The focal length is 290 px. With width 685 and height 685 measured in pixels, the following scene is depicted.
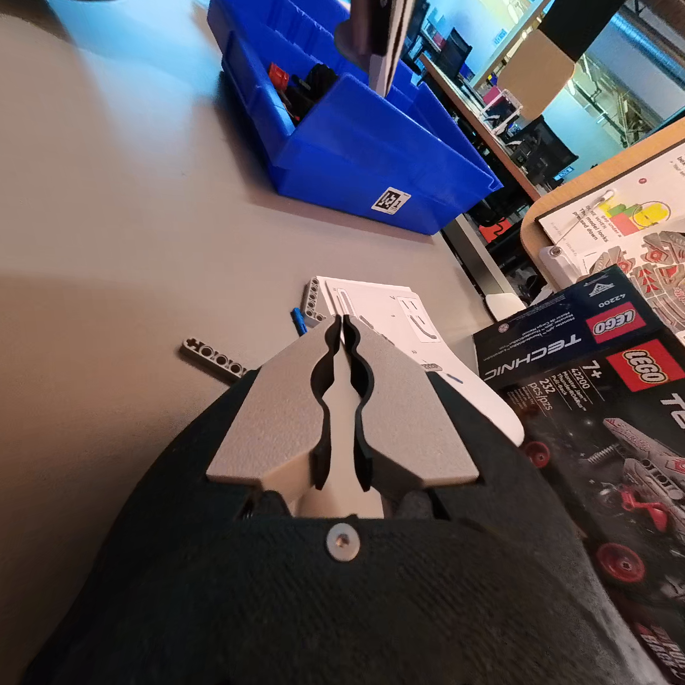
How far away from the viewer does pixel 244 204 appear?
8.87 inches

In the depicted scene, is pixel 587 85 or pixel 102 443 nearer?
pixel 102 443

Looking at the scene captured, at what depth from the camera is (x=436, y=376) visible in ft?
0.306

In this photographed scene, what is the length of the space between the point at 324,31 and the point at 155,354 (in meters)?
0.402

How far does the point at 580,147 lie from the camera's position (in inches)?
169.49

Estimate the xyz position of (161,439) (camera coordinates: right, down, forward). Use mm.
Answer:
(-77, 41, 122)

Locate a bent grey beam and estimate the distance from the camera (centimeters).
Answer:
(312, 304), 20.9 centimeters

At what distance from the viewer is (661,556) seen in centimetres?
22.3

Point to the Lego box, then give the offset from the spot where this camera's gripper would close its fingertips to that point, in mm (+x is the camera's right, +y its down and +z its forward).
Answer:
(592, 371), offset (198, 37, 75)

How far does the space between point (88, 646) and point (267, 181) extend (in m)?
0.290

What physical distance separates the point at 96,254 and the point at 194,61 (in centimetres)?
27.5

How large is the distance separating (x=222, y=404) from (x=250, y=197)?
0.208m

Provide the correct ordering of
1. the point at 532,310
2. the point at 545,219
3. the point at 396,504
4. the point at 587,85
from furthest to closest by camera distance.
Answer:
the point at 587,85, the point at 545,219, the point at 532,310, the point at 396,504

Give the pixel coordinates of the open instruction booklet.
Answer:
(389, 322)

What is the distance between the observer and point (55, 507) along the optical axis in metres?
0.096

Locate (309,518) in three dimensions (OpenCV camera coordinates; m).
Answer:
(-0.006, 0.033, 0.053)

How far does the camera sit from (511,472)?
0.213 feet

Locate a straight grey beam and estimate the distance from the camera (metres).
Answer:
[213, 358], 0.148 metres

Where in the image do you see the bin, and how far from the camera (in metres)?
[370,159], 0.255 metres

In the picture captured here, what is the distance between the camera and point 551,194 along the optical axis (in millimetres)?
354

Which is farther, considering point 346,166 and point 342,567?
point 346,166

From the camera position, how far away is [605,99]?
14.673ft

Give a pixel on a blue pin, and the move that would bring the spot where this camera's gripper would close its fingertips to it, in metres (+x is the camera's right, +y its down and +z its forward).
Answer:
(298,320), offset (-0.030, 0.000, 0.044)
